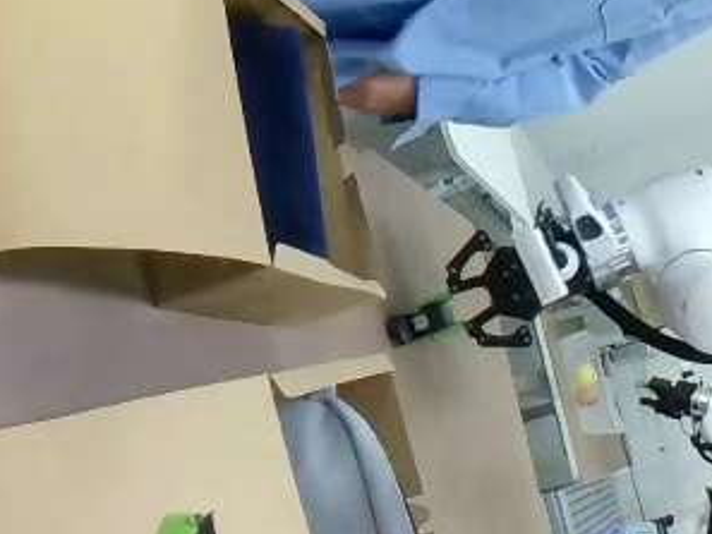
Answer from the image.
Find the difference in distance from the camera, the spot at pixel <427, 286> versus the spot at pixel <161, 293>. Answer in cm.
Looks like 50.3 centimeters.

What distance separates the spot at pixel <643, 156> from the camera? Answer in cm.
The depth is 368.4 centimeters.

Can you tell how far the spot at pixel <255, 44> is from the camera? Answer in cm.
I'd estimate 60.4 centimeters.

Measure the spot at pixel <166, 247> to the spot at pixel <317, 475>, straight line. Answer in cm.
Around 16.8 centimeters.

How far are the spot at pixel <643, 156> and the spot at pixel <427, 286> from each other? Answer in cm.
Approximately 296.3 centimeters.

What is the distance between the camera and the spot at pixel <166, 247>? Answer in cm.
I'd say 41.1 centimeters.

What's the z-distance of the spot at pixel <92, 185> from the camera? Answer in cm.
The spot at pixel <92, 185> sits about 39.2 centimeters away.

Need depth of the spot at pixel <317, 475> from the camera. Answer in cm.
The spot at pixel <317, 475> sits about 49.4 centimeters away.

